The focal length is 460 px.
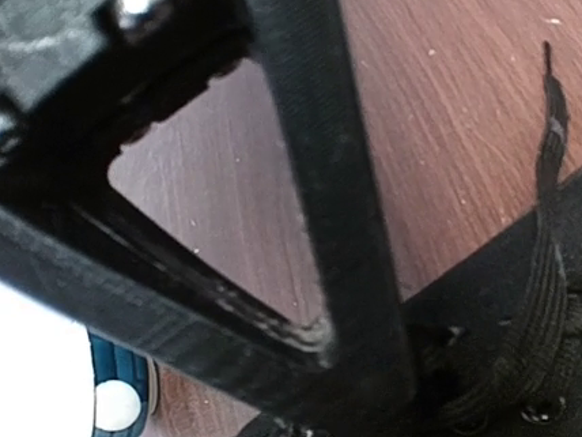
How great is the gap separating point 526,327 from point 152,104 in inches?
3.30

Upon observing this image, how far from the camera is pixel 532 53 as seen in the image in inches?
5.76

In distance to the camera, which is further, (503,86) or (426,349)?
(503,86)

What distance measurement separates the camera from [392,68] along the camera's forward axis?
0.671 ft

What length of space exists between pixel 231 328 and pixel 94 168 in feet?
0.125

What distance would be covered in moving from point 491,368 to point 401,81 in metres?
0.147

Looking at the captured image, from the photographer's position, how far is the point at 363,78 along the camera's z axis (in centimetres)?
21.9

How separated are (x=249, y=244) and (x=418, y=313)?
16.3 centimetres

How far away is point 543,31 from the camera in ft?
0.470

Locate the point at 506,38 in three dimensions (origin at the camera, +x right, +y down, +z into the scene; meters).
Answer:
(0.084, -0.071, 0.156)

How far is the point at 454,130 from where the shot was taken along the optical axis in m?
0.171

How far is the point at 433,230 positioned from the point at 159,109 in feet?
0.424

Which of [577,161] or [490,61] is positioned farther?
[490,61]

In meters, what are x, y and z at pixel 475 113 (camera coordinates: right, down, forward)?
(0.071, -0.041, 0.164)

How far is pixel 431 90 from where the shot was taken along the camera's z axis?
0.184 metres

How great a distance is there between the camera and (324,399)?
0.060 metres

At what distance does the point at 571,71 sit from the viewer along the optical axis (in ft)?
0.436

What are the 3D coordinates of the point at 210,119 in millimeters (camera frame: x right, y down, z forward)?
(-64, -77, 351)

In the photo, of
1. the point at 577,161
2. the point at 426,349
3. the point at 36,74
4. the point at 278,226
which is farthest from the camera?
the point at 278,226

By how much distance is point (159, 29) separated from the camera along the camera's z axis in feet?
0.147

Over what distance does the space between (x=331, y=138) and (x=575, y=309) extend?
0.214 ft

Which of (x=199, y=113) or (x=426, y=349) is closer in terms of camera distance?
(x=426, y=349)

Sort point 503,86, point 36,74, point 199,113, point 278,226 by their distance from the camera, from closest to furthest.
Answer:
point 36,74 < point 503,86 < point 278,226 < point 199,113
